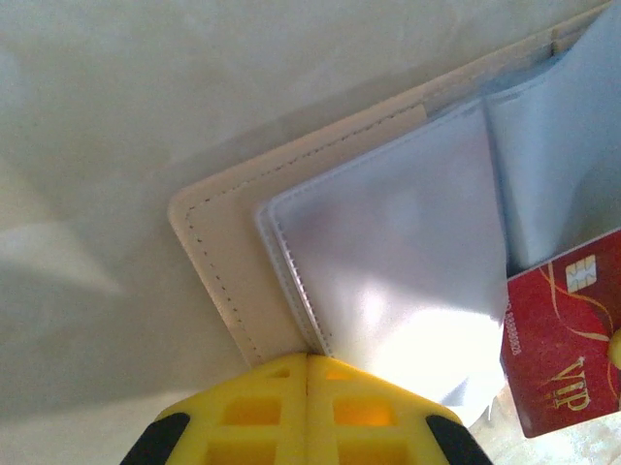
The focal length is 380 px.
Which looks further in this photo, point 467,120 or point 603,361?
point 603,361

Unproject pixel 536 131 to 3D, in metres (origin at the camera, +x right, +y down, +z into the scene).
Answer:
(0.058, -0.026, 0.094)

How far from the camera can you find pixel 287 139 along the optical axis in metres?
0.080

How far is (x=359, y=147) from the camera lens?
8.3 cm

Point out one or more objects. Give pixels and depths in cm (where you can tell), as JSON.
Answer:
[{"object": "clear sleeves", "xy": [388, 262]}, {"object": "card holder", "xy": [209, 257], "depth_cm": 7.9}]

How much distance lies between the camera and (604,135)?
108mm

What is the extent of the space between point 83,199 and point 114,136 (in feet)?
0.041

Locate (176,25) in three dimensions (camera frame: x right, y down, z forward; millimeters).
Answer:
(-22, -37, 66)

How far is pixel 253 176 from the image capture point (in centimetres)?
7.7

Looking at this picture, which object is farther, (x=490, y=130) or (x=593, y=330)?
(x=593, y=330)

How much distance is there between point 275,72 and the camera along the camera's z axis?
0.075 meters

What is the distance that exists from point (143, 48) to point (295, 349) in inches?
2.73

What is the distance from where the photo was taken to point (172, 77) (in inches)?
2.68

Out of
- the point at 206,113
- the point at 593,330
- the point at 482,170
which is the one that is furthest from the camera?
the point at 593,330

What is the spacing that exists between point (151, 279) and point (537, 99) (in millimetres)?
99

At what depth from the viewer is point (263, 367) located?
83mm

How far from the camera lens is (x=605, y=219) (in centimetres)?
11.9

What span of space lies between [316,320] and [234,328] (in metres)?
0.019
